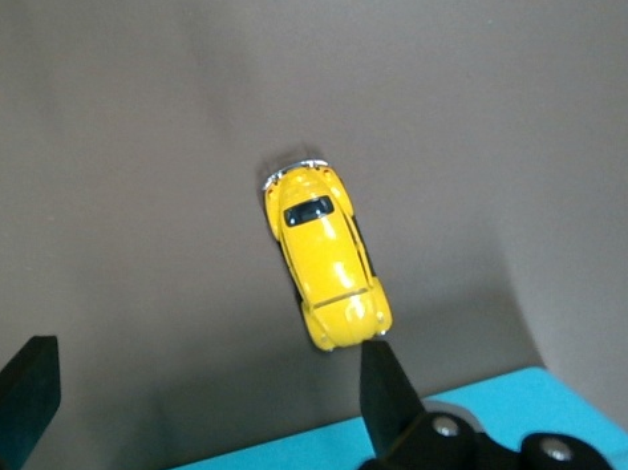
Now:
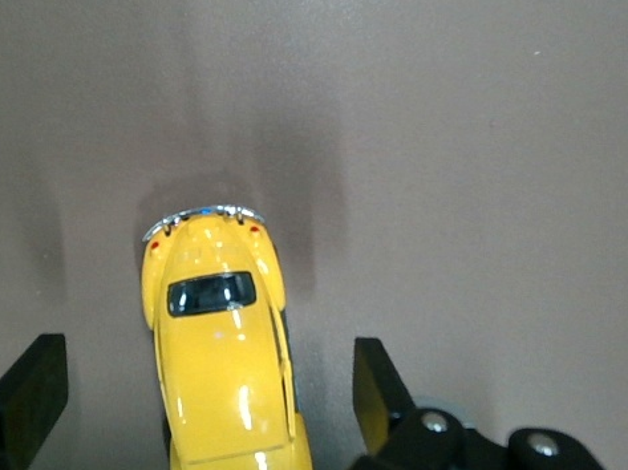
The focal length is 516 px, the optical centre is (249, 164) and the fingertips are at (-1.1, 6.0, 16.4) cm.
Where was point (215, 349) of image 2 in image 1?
[316, 242]
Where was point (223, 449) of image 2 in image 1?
[332, 295]
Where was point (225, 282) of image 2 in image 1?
[314, 204]
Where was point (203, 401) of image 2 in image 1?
[316, 273]
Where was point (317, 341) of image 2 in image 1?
[379, 233]
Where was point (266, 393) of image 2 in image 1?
[350, 260]
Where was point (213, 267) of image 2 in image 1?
[306, 197]
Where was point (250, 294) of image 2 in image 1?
[330, 208]
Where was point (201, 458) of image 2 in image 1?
[320, 302]
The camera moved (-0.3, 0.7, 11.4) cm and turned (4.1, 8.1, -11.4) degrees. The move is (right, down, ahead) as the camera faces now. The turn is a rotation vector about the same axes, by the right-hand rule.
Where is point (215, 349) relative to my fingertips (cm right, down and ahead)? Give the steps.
Same point in image 1: (316, 242)
Lens distortion: small
Corrected for the turn = (316, 242) rotated by (-4.1, -8.1, 11.4) degrees = (223, 284)
Disparity in y = 284 − 349 = -65 px
Pixels from centre = 284 − 164 = 120 px
Depth = (focal length × move down − pixels from centre × move ahead) ÷ disparity = (516 × 0.7 − 120 × 11.4) ÷ (-65) = (361.2 − 1368) ÷ (-65) = -1006.8 ÷ (-65) = 15.5 cm
Right of the camera = (x − centre x) × depth ÷ focal length = (215 − 249) × 15.5 ÷ 516 = -1.0 cm
Down from the camera = (y − centre y) × depth ÷ focal length = (349 − 164) × 15.5 ÷ 516 = 5.6 cm
From the fingertips = (right, down, depth) − fingertips = (-1.0, 5.6, 15.5) − (-1.1, 6.0, 16.4) = (0.1, -0.4, -0.9) cm
Would closing now pinch that exact spot? yes
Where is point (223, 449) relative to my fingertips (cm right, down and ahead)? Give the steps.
Same point in image 1: (332, 295)
Lens distortion: small
Corrected for the turn = (332, 295) rotated by (-4.1, -8.1, 11.4) degrees = (228, 340)
Disparity in y = 340 − 449 = -109 px
Pixels from centre = 340 − 164 = 176 px
Depth = (focal length × move down − pixels from centre × move ahead) ÷ disparity = (516 × 0.7 − 176 × 11.4) ÷ (-109) = (361.2 − 2006.4) ÷ (-109) = -1645.2 ÷ (-109) = 15.1 cm
Right of the camera = (x − centre x) × depth ÷ focal length = (223 − 249) × 15.1 ÷ 516 = -0.8 cm
Down from the camera = (y − centre y) × depth ÷ focal length = (449 − 164) × 15.1 ÷ 516 = 8.3 cm
From the fingertips = (right, down, depth) − fingertips = (-0.8, 8.3, 15.1) − (-1.1, 6.0, 16.4) = (0.3, 2.3, -1.3) cm
Would closing now pinch that exact spot? no
